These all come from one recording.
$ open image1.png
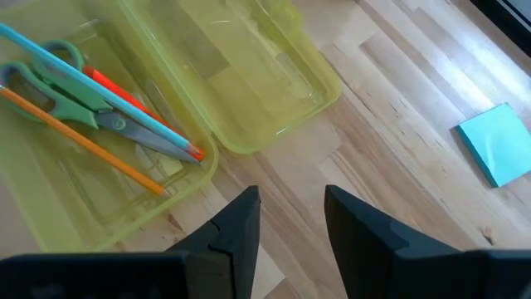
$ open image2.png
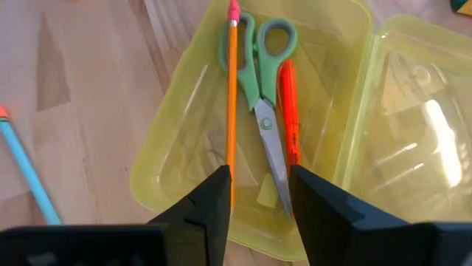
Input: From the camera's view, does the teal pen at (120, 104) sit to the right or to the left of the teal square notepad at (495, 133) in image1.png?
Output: left
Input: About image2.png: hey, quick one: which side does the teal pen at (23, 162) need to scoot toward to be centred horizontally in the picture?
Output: right
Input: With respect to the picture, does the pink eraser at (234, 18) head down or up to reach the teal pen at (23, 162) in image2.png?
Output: down
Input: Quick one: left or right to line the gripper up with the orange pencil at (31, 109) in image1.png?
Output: left
